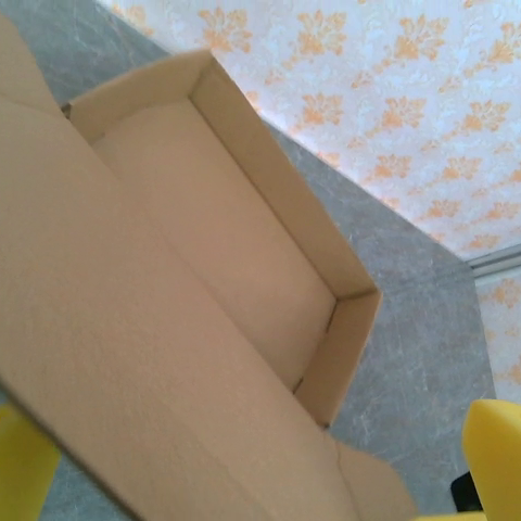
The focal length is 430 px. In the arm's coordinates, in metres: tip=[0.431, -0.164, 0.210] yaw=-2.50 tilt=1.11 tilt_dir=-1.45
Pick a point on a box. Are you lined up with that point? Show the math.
Box: pixel (170, 125)
Spot straight below the gripper: (12, 442)
Gap right in the image ≈ 0.069 m
Gap up in the image ≈ 0.251 m
Image right, in the arm's axes = (cos(yaw), sin(yaw)) = (cos(-2.50), sin(-2.50)) = (-0.801, -0.598)
Image up, in the arm's axes = (-sin(yaw), cos(yaw)) = (0.598, -0.801)
Move = gap right × image right + gap up × image up = 0.069 × (-0.801, -0.598) + 0.251 × (0.598, -0.801) = (0.095, -0.242) m
New position = tip + move = (0.431, -0.164) + (0.095, -0.242) = (0.526, -0.406) m
Distance to move = √(0.095² + (-0.242)²) = 0.260 m
Lined up (within 0.02 m)? 0.260 ≥ 0.02, so no
